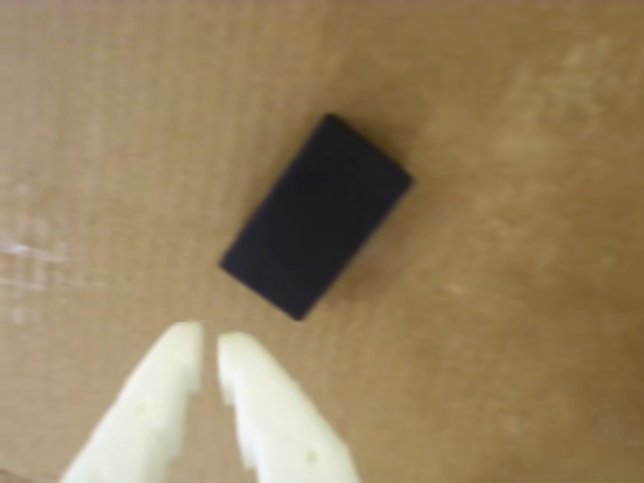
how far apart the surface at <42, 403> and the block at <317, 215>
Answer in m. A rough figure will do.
0.07
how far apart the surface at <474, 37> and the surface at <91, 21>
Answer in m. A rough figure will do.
0.08
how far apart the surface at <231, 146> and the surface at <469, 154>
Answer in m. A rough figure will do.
0.05
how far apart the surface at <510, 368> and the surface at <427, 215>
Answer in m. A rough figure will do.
0.04
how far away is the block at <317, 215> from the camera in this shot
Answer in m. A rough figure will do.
0.18
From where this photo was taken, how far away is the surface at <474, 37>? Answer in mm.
194
